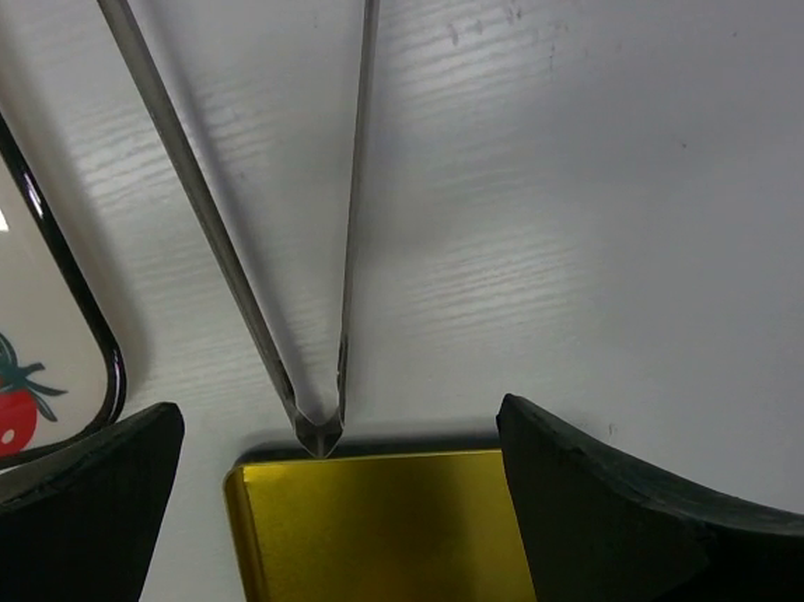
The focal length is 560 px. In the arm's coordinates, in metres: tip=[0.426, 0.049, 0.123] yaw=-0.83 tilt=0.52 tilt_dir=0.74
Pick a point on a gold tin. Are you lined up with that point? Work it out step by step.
Gold tin: at (381, 560)
Going straight down, the gripper lands at: (345, 309)
Offset right in the image ≈ 0.016 m
Offset up in the image ≈ -0.141 m
Image right, in the arm's axes = (cos(yaw), sin(yaw)) = (cos(-0.83), sin(-0.83)) = (0.675, -0.738)
Image up, in the arm's axes = (-sin(yaw), cos(yaw)) = (0.738, 0.675)
Move = offset right * image right + offset up * image up = 0.016 * (0.675, -0.738) + (-0.141) * (0.738, 0.675) = (-0.093, -0.107) m
New position = tip + move = (0.426, 0.049) + (-0.093, -0.107) = (0.333, -0.058) m
Length of the move = sqrt((-0.093)^2 + (-0.107)^2) = 0.142 m
Lined up (within 0.02 m)? 0.142 >= 0.02, so no
